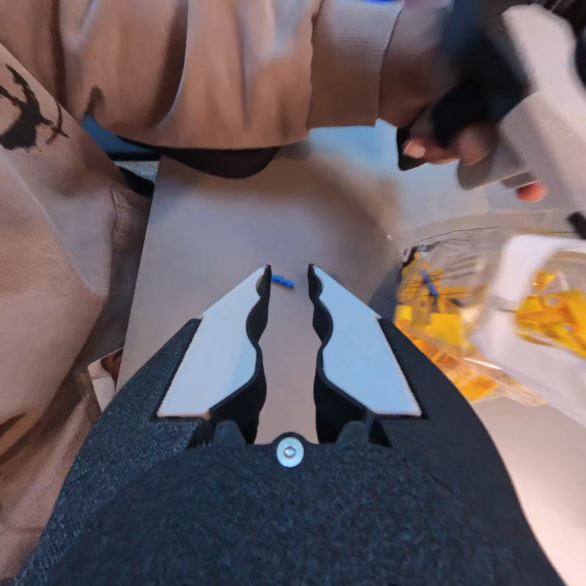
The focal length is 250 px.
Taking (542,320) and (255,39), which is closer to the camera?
(542,320)

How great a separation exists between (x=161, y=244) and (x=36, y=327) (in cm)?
10.1

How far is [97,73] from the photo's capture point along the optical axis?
0.587 feet

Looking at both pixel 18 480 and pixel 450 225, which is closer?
pixel 18 480

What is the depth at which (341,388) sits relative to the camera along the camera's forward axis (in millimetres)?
69

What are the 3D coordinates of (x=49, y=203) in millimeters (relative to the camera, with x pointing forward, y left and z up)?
(172, 170, 62)

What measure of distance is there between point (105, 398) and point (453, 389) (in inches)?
8.74

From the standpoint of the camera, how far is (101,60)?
17.4 cm

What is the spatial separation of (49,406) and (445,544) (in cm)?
22.7

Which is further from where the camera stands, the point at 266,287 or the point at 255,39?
the point at 255,39

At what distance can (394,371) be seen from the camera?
0.074m

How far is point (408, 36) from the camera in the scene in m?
0.147

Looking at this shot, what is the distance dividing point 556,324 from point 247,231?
0.203m

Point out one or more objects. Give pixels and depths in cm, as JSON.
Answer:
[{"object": "small blue pin", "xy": [282, 281], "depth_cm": 21.1}]

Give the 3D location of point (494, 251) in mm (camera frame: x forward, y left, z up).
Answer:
(100, -82, 17)

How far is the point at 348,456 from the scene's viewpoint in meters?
0.051

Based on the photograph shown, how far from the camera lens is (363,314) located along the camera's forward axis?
97mm

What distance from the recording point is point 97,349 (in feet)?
0.622
